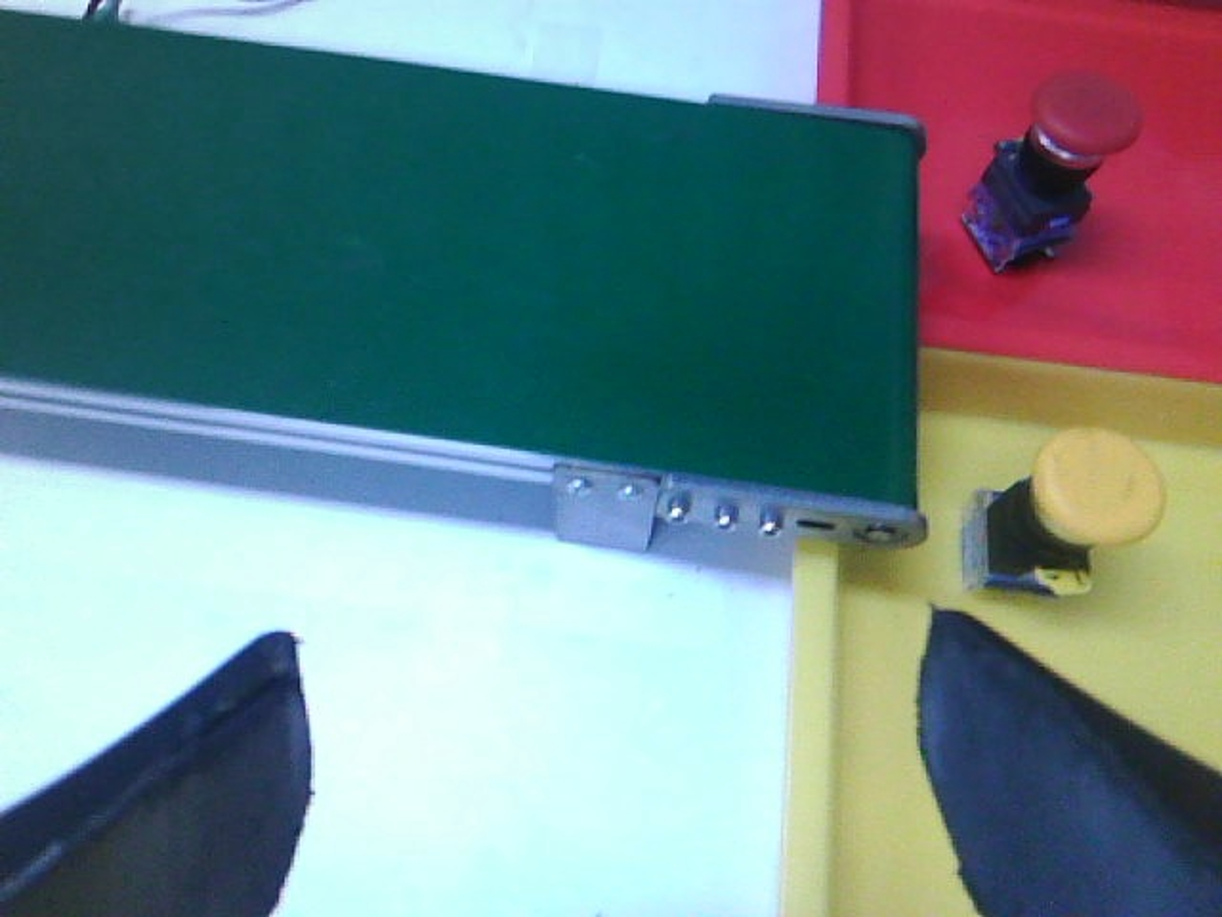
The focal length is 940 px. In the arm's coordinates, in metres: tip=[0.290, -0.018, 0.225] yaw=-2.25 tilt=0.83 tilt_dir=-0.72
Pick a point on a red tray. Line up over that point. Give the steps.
Red tray: pixel (1131, 295)
Spot straight below the gripper: (599, 835)
Offset right in the image ≈ 0.225 m
Offset up in the image ≈ 0.207 m
Image right, in the arm's axes = (cos(yaw), sin(yaw)) = (cos(-2.25), sin(-2.25)) = (-0.628, -0.778)
Image up, in the arm's axes = (-sin(yaw), cos(yaw)) = (0.778, -0.628)
Move = offset right × image right + offset up × image up = 0.225 × (-0.628, -0.778) + 0.207 × (0.778, -0.628) = (0.020, -0.305) m
Goal = tip + move = (0.290, -0.018) + (0.020, -0.305) = (0.310, -0.323) m
Distance to move = √(0.020² + (-0.305)²) = 0.306 m
Lined up before moving (within 0.02 m)? 0.306 ≥ 0.02, so no
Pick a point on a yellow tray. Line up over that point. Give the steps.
Yellow tray: pixel (1138, 640)
Spot straight below the gripper: (599, 835)
Offset right in the image ≈ 0.193 m
Offset up in the image ≈ 0.063 m
Image right, in the arm's axes = (cos(yaw), sin(yaw)) = (cos(-2.25), sin(-2.25)) = (-0.628, -0.778)
Image up, in the arm's axes = (-sin(yaw), cos(yaw)) = (0.778, -0.628)
Move = offset right × image right + offset up × image up = 0.193 × (-0.628, -0.778) + 0.063 × (0.778, -0.628) = (-0.072, -0.190) m
Goal = tip + move = (0.290, -0.018) + (-0.072, -0.190) = (0.218, -0.208) m
Distance to move = √((-0.072)² + (-0.190)²) = 0.203 m
Lined up before moving (within 0.02 m)? 0.203 ≥ 0.02, so no
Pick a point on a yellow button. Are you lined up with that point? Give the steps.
Yellow button: pixel (1096, 488)
Spot straight below the gripper: (599, 835)
Offset right in the image ≈ 0.147 m
Offset up in the image ≈ 0.089 m
Image right, in the arm's axes = (cos(yaw), sin(yaw)) = (cos(-2.25), sin(-2.25)) = (-0.628, -0.778)
Image up, in the arm's axes = (-sin(yaw), cos(yaw)) = (0.778, -0.628)
Move = offset right × image right + offset up × image up = 0.147 × (-0.628, -0.778) + 0.089 × (0.778, -0.628) = (-0.023, -0.170) m
Goal = tip + move = (0.290, -0.018) + (-0.023, -0.170) = (0.267, -0.188) m
Distance to move = √((-0.023)² + (-0.170)²) = 0.172 m
Lined up (within 0.02 m)? 0.172 ≥ 0.02, so no
